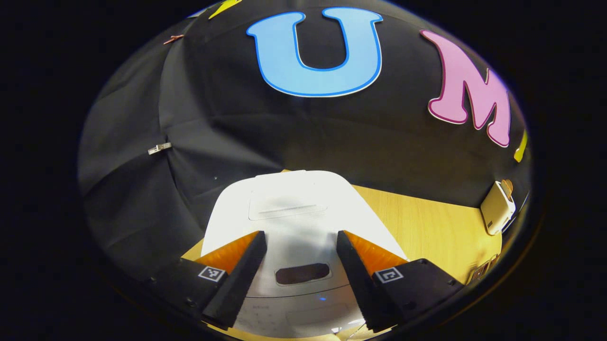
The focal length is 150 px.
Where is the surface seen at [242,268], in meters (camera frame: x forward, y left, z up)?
(0.081, 0.043, -0.075)

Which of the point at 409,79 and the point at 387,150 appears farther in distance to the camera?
the point at 387,150

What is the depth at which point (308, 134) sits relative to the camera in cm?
40.5

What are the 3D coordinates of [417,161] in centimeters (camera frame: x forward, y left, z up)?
(32.7, -30.6, 3.8)

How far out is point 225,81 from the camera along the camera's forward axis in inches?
13.33

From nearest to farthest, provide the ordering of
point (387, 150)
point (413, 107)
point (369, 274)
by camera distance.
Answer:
point (369, 274)
point (413, 107)
point (387, 150)

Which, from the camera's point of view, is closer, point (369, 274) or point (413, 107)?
point (369, 274)

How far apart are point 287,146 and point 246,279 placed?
435mm

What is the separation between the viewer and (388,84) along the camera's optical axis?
0.221 metres

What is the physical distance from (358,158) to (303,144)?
166 mm

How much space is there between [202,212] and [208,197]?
0.100 m

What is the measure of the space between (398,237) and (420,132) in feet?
1.022

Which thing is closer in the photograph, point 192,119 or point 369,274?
point 369,274

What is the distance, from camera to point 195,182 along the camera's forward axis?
0.551 m

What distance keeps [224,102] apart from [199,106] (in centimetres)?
14.8

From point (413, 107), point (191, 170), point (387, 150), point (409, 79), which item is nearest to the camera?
point (409, 79)

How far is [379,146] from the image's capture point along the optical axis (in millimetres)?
345

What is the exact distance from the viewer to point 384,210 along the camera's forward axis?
1.375 feet

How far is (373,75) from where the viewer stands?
21.9 centimetres

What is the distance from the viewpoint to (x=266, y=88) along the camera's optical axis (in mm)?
325

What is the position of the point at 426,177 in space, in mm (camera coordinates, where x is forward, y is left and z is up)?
(348, -367, -13)

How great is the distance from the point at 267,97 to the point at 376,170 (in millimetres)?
381

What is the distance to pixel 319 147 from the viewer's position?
430mm
